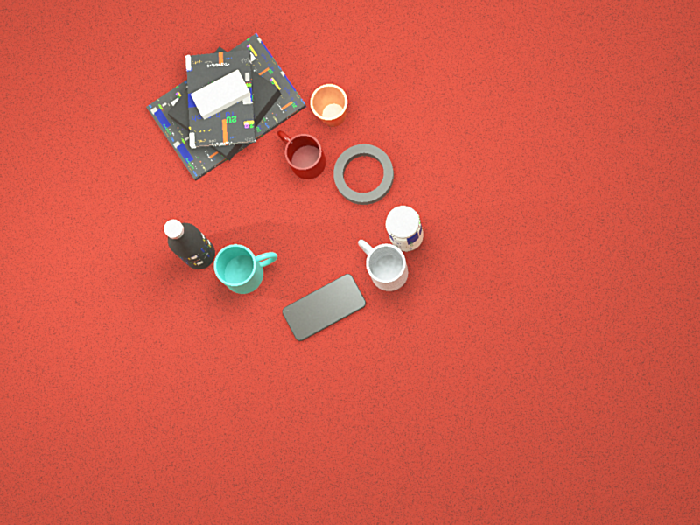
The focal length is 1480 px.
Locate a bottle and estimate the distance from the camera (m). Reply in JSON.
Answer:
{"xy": [190, 244], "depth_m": 2.583}

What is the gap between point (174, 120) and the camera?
2.769 meters

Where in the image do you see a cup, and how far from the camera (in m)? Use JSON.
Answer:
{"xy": [329, 104], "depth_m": 2.770}

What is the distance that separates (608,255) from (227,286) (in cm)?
68.9

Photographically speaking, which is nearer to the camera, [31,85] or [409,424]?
[409,424]

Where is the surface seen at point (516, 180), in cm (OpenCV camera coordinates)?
(30.6, -15.0, 271.5)

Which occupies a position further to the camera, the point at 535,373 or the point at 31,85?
the point at 31,85

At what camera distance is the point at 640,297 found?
2655 mm

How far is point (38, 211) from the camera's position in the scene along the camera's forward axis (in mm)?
2790

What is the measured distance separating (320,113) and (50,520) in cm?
89.2

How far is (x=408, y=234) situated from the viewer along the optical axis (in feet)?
8.492

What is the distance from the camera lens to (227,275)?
272.9cm

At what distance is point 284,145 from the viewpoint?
9.081 ft

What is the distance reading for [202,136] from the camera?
271.6 centimetres

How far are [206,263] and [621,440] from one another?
2.664 ft

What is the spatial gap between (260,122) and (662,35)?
0.763 m

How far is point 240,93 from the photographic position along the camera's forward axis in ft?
8.857

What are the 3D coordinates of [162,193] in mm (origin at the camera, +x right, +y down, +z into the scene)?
(-351, -129, 2773)
